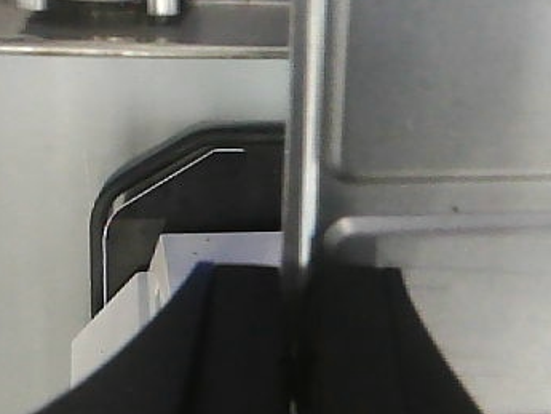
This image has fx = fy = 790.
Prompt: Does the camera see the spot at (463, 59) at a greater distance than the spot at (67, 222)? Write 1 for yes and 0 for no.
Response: 0

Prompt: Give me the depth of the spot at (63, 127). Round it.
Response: The camera is 93 centimeters from the spot at (63, 127).

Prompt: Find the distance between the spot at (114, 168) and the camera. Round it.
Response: 95 centimeters.

